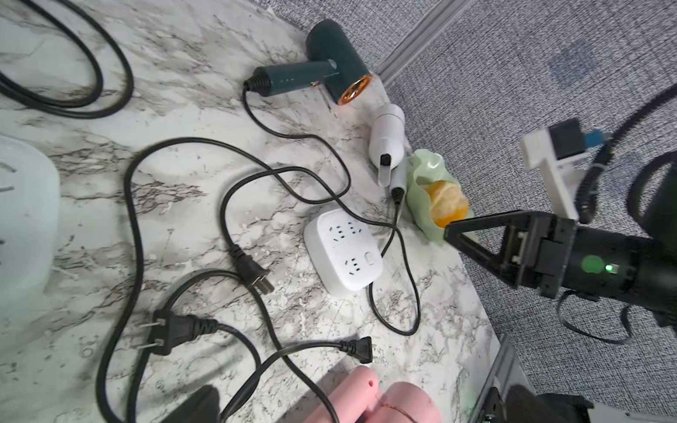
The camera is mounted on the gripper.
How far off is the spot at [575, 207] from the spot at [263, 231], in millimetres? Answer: The straight-line distance between the spot at [263, 231] and the spot at [575, 207] is 288 mm.
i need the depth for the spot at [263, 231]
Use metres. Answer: From the lens, the spot at [263, 231] is about 0.308 m away.
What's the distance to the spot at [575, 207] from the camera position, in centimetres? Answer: From the lens, the spot at [575, 207] is about 23.2 cm away.
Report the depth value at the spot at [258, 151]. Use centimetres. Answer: From the lens, the spot at [258, 151] is about 35.5 cm away.
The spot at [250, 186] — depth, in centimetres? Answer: The depth of the spot at [250, 186] is 32.4 cm.
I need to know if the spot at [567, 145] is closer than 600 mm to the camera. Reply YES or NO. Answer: YES
